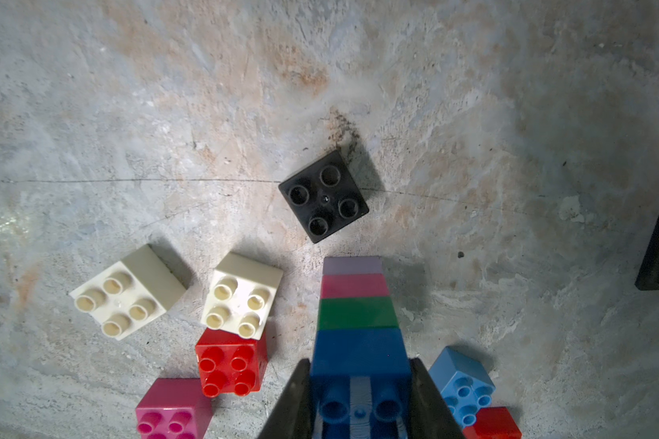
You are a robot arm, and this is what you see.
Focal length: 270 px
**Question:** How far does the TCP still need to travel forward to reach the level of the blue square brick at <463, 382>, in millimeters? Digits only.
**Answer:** 40

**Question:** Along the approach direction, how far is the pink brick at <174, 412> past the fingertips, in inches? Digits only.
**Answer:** 1

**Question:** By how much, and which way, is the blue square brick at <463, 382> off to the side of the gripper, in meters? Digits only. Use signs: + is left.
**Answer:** -0.06

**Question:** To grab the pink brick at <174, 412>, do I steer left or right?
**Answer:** left

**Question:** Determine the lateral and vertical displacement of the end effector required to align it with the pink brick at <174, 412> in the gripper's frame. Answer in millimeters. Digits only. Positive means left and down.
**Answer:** 104, 72

